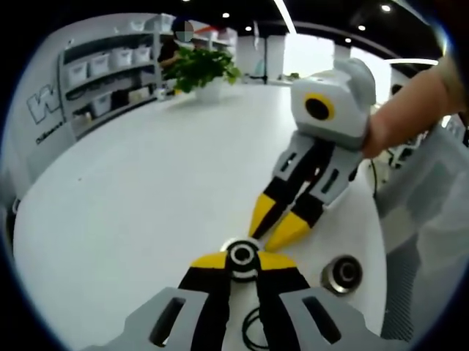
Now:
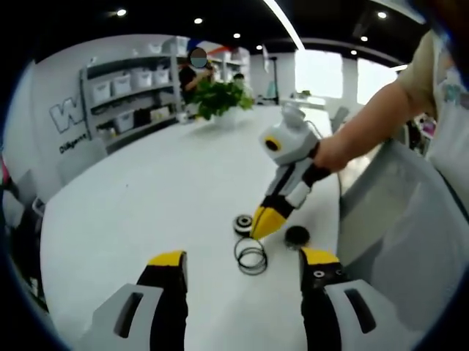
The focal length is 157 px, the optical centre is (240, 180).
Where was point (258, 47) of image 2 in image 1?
[247, 29]
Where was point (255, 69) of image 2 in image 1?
[242, 50]
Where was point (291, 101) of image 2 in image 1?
[279, 82]
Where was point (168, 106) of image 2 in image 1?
[149, 86]
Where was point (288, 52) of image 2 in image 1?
[278, 35]
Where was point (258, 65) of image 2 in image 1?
[246, 46]
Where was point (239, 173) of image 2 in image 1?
[227, 157]
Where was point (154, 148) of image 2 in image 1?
[122, 129]
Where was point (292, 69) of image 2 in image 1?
[281, 52]
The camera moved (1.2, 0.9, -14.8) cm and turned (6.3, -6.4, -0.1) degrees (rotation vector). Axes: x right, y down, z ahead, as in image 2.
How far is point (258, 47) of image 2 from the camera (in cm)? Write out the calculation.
Same point in image 1: (247, 29)
Lens distortion: too large to triangulate
Depth ≈ 359.5 cm
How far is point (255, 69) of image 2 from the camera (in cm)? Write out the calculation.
Same point in image 1: (242, 50)
Lens distortion: too large to triangulate
Depth ≈ 401.7 cm
